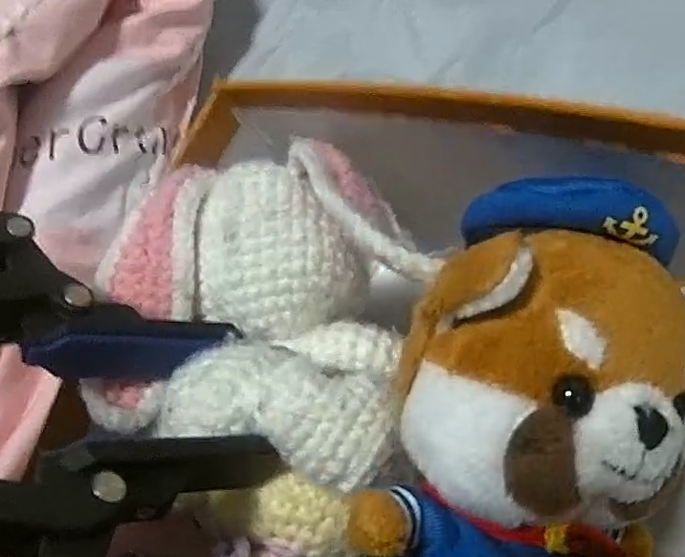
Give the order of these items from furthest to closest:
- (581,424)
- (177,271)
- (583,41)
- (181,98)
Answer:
(181,98) > (583,41) > (177,271) > (581,424)

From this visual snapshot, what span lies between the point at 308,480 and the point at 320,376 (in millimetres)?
26

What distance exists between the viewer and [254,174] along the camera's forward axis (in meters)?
0.204

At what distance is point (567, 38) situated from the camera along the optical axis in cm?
32.0

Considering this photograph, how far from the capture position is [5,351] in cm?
35.3

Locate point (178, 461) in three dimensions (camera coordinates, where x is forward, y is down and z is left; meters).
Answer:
(0.161, 0.041, 0.039)

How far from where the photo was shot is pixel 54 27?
0.343 m

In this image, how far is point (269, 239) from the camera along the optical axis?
0.637ft

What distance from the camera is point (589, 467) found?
0.382 feet

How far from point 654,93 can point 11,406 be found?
0.350 metres

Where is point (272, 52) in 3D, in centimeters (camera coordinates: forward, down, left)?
(42.4, -13.8, 4.6)

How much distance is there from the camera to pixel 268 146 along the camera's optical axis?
23.6 cm

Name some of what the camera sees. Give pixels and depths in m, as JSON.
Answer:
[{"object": "plush dog", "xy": [541, 430], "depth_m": 0.119}]

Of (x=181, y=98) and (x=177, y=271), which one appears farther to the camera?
(x=181, y=98)

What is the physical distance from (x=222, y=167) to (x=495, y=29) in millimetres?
184

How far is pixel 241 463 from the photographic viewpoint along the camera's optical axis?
0.170 meters

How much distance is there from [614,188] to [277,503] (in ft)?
0.359

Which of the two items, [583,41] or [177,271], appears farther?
[583,41]
